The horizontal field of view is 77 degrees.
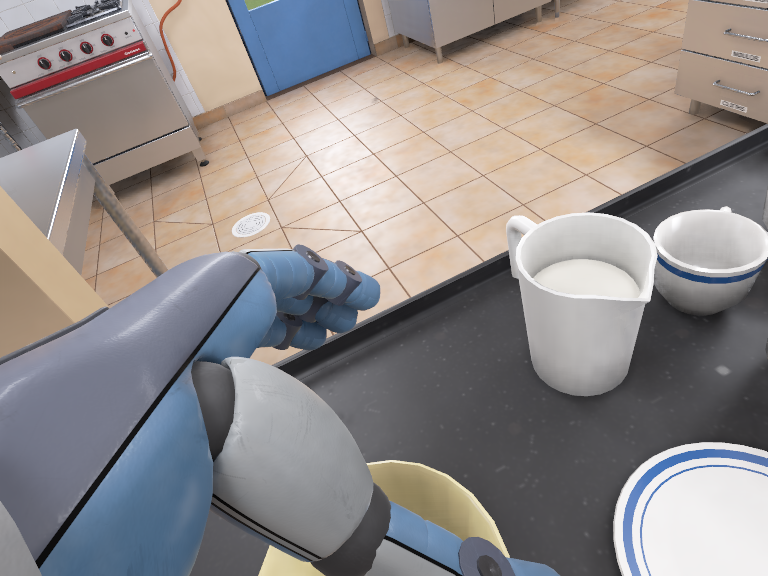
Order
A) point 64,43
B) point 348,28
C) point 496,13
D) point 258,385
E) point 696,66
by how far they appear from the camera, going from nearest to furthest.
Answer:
point 258,385 < point 696,66 < point 64,43 < point 496,13 < point 348,28

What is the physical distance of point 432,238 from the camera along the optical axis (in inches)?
75.79

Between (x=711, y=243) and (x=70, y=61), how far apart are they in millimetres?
2936

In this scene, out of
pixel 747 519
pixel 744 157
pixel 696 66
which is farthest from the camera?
pixel 696 66

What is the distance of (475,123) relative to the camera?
2.53 meters

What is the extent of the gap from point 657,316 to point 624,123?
83.73 inches

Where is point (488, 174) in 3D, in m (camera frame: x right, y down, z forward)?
(0.463, -0.503, 2.156)

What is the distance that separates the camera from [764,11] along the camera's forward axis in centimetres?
161.2

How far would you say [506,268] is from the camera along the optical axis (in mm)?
469

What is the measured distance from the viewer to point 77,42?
238.8cm

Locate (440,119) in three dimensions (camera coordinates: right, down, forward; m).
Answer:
(0.309, -0.922, 2.663)

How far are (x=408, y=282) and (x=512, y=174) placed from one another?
0.75 m

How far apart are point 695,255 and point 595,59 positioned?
2.80m

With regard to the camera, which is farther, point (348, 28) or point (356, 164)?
point (348, 28)

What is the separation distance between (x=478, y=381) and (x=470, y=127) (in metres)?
2.33

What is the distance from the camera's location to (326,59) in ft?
11.92

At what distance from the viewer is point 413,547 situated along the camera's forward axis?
0.09 m

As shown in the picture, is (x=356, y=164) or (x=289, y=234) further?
(x=356, y=164)

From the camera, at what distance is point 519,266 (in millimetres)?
316

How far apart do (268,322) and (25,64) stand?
3.04 m

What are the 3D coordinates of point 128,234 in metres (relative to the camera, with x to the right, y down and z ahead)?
(-0.705, -0.148, 1.342)

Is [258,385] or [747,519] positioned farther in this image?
[747,519]

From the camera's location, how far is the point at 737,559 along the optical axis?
0.858 feet
